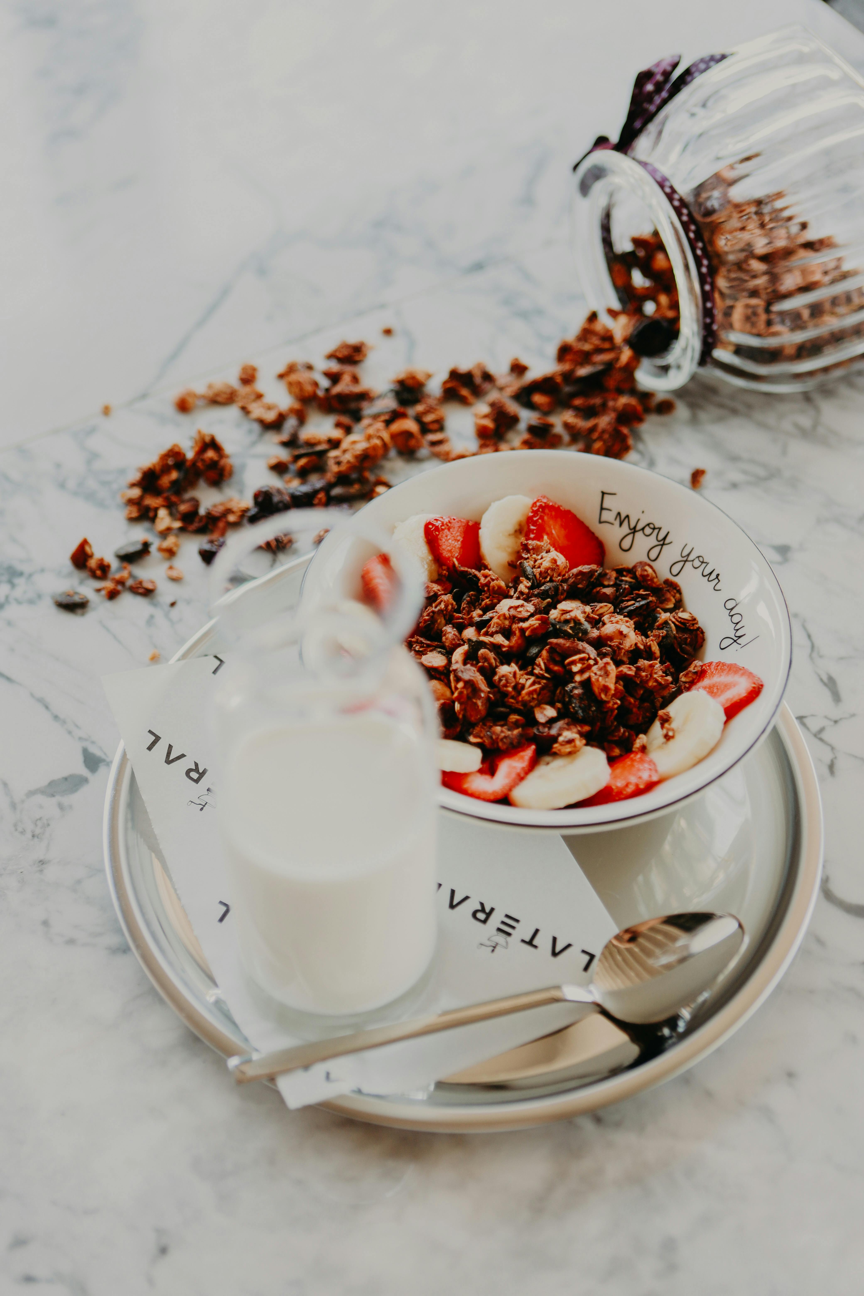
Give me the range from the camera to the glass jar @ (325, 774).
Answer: It's about 46.9 cm away.
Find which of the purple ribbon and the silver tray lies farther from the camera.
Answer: The purple ribbon is farther.
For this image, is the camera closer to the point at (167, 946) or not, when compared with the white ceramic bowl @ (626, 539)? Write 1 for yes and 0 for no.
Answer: 1
